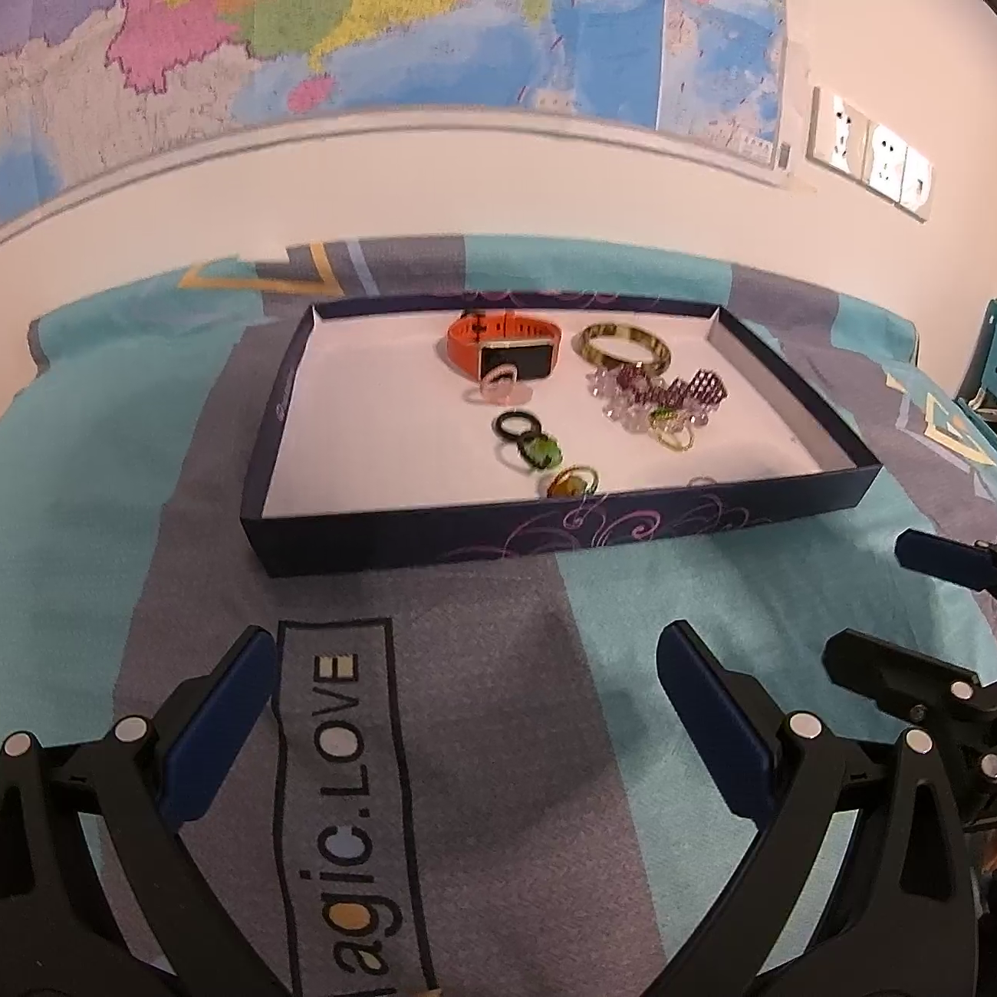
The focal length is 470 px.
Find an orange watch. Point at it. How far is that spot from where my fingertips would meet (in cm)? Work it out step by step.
Where the fingertips would meet: at (464, 618), depth ≈ 13.1 cm
Orange watch: at (480, 358), depth ≈ 24.2 cm
Ahead = object depth - fingertip depth = 24.2 - 13.1 = 11.1 cm
Right of the fingertips ≈ 0.8 cm
Down from the fingertips ≈ -10.7 cm
Straight-line distance = √(ahead² + right² + down²) = √(11.1² + 0.8² + (-10.7)²) = 15.4 cm
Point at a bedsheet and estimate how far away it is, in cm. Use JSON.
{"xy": [544, 818], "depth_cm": 10.9}
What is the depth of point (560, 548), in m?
0.174
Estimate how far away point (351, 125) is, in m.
0.269
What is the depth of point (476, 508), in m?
0.151
